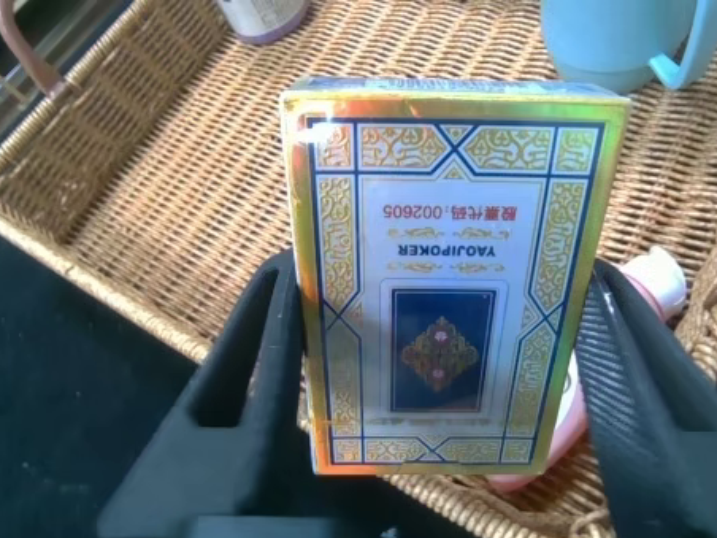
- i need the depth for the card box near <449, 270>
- The depth is 11.5cm.
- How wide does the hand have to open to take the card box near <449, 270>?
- Roughly 6.6cm.
